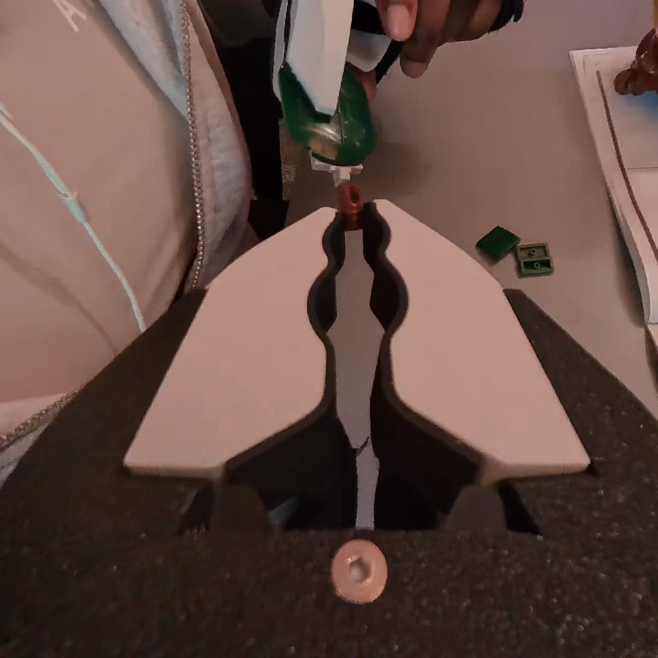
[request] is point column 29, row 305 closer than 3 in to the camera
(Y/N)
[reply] N
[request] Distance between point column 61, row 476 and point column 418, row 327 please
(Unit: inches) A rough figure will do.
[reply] Straight line: 2 in.
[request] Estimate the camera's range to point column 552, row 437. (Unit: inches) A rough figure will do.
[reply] Around 3 in.
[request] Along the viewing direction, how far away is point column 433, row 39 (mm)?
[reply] Roughly 165 mm.
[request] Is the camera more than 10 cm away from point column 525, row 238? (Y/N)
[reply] Y
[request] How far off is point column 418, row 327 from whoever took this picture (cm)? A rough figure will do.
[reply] About 9 cm from the camera.
